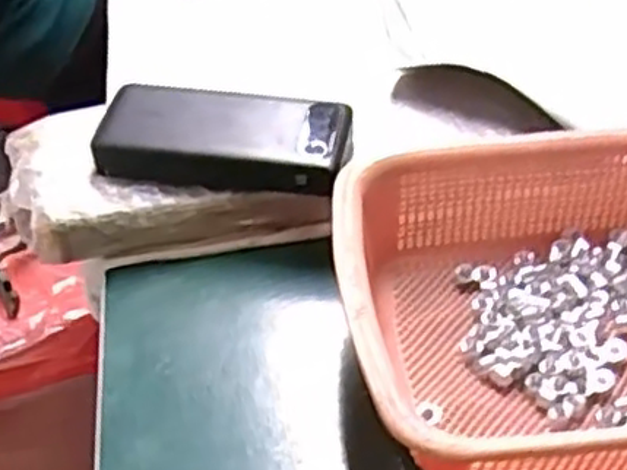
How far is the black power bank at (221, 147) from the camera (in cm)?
56.0
